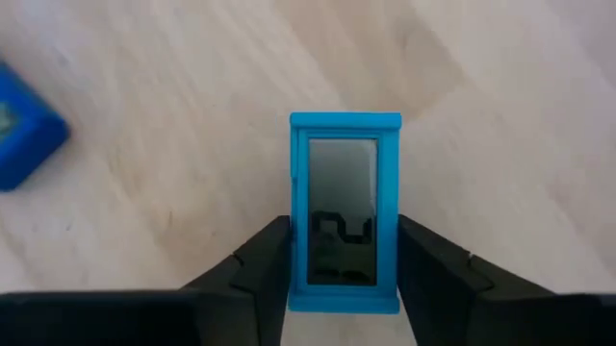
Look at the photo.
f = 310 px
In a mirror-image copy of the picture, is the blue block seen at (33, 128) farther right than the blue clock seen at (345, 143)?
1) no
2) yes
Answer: 2
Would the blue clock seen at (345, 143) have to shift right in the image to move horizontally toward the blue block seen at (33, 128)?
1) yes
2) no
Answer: 2
